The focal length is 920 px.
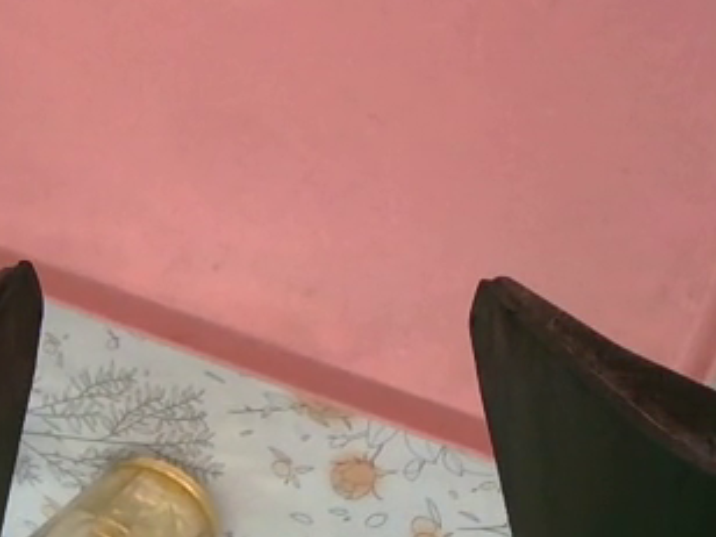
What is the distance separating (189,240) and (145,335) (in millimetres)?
43

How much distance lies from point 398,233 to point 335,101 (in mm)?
53

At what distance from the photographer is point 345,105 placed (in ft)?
1.05

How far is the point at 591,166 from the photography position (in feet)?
1.01

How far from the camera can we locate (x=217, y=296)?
356 mm

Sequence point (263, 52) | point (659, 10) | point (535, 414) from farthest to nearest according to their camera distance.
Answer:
point (263, 52)
point (659, 10)
point (535, 414)

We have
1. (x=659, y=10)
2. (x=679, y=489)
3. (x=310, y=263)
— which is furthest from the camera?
(x=310, y=263)

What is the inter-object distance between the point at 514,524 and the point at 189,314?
0.807ft

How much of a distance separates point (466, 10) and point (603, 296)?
0.355ft

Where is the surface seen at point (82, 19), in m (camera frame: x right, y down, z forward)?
(-0.103, -0.093, 0.328)

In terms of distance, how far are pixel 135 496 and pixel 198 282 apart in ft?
0.30

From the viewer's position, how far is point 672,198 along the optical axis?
0.31 metres

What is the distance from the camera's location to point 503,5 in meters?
0.30

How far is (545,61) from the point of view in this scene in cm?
30.0

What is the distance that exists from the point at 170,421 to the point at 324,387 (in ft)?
0.24

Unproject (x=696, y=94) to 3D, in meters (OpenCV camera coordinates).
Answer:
(0.106, -0.055, 0.295)

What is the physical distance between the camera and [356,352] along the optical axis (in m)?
0.35

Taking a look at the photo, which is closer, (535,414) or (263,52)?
(535,414)

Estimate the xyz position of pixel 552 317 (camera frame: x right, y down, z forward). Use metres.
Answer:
(0.025, 0.006, 0.125)

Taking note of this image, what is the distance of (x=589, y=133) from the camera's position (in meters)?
0.31

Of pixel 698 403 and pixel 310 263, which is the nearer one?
pixel 698 403

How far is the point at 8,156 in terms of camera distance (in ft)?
1.16

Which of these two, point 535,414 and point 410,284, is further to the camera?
point 410,284
